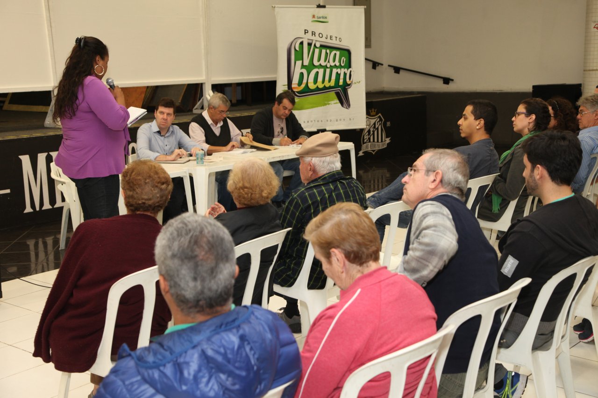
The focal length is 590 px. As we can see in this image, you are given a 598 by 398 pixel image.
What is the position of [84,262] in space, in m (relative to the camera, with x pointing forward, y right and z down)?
(2.13, -0.78, 0.23)

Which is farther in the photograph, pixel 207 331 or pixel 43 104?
pixel 43 104

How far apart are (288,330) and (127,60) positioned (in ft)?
19.1

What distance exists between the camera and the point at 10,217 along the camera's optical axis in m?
5.59

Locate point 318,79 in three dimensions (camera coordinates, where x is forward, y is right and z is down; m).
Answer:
(7.46, 0.25, -1.52)

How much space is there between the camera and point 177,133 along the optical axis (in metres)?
5.01

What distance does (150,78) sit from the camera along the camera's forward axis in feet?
22.4

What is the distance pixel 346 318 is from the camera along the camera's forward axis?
4.79ft

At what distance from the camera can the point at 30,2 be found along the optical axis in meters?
5.70

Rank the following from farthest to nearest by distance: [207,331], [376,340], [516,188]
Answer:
1. [516,188]
2. [376,340]
3. [207,331]

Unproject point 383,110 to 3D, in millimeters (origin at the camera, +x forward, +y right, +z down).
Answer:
(9484, 1361, -1433)

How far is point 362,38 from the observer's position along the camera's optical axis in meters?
7.78

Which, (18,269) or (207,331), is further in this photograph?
(18,269)

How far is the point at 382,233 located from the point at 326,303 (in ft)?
2.85

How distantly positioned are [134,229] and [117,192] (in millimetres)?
1708

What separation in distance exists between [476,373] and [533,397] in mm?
991

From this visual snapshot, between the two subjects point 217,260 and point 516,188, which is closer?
point 217,260

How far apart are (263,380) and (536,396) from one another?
5.95 ft

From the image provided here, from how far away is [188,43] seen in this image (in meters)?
7.18

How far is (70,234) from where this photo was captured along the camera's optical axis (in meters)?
5.50

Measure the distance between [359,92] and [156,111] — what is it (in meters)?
3.78

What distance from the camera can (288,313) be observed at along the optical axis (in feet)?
11.4

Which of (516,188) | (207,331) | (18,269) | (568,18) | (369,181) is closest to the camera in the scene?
(207,331)
